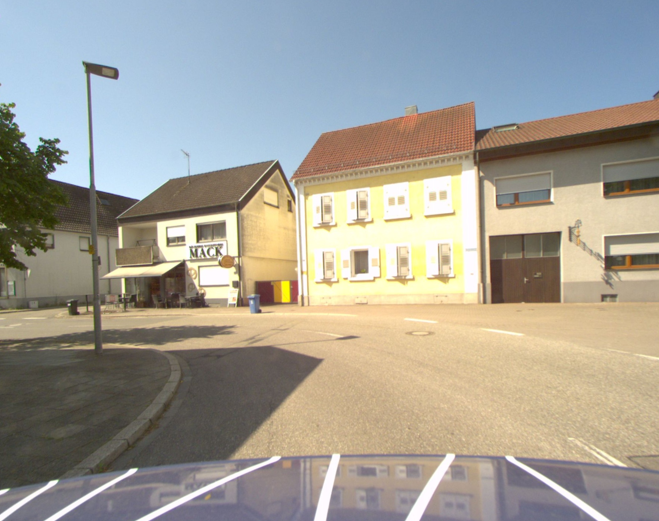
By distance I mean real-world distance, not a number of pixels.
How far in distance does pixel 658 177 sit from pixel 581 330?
31.1ft

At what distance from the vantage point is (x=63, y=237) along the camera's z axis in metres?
31.3

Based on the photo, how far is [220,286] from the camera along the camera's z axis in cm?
2163

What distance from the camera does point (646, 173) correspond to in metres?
13.6

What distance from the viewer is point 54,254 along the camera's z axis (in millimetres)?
30436

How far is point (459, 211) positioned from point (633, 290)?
7632 millimetres

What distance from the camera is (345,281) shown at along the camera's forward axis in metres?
18.5

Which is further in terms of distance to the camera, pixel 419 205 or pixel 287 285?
pixel 287 285

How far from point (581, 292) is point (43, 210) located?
65.6 ft

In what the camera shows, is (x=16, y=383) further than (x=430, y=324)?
No

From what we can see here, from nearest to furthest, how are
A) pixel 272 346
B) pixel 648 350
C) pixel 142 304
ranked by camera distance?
pixel 648 350
pixel 272 346
pixel 142 304

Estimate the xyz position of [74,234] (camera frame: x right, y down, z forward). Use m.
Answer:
(-23.62, -2.31, 32.15)

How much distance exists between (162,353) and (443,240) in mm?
13100

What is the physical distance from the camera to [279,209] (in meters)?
25.5

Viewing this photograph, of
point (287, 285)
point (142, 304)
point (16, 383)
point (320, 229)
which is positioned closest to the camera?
point (16, 383)

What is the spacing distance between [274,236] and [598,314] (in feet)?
62.5

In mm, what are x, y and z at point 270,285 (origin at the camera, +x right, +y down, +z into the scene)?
(-3812, 1678, 21789)

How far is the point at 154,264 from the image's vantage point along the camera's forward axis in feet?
77.6

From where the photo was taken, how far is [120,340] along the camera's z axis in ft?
36.6

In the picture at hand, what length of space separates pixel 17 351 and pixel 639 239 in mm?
21860

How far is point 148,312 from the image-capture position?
20.6 metres

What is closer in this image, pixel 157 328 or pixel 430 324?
pixel 430 324

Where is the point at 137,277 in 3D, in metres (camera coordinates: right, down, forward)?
(-12.25, 1.12, 21.90)
